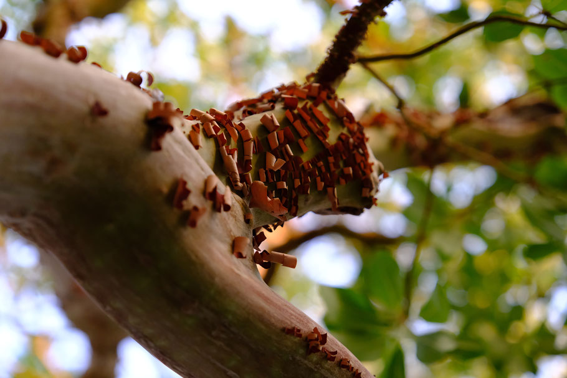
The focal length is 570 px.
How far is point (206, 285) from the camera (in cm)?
30.6
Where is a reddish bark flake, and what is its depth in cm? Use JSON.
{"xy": [265, 200], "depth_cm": 34.8}
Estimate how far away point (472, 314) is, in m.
0.705
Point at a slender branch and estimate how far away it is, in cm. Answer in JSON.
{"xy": [419, 244], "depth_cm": 60.3}
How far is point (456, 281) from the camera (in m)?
0.750
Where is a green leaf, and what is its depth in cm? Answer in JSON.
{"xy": [384, 281], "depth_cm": 58.7}
